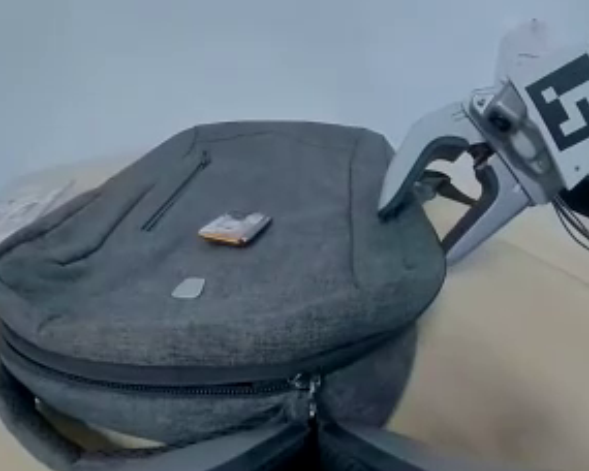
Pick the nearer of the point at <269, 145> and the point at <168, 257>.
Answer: the point at <168, 257>
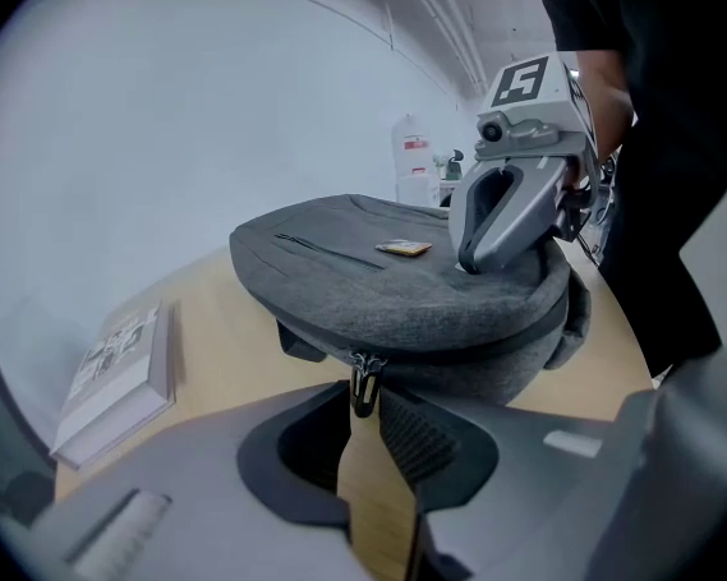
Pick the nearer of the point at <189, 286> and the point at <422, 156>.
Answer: the point at <189, 286>
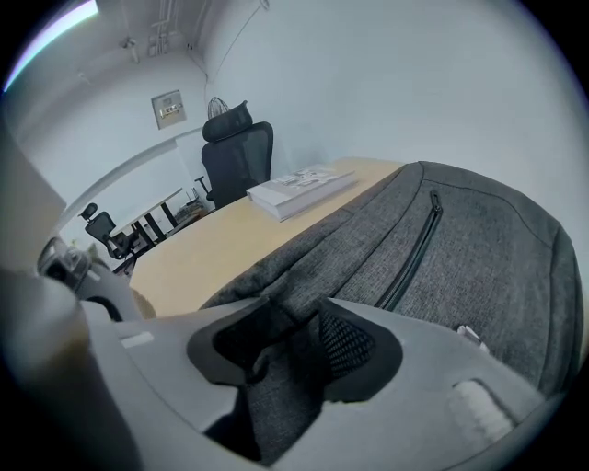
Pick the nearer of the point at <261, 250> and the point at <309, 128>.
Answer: the point at <261, 250>
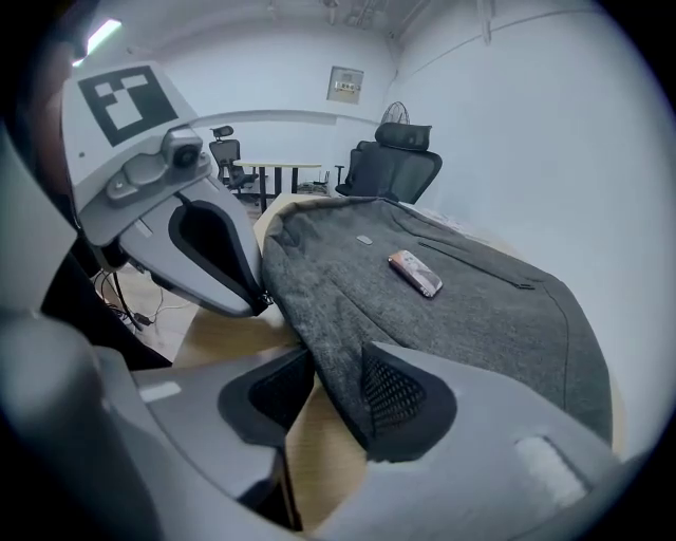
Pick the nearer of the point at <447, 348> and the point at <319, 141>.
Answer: the point at <447, 348>
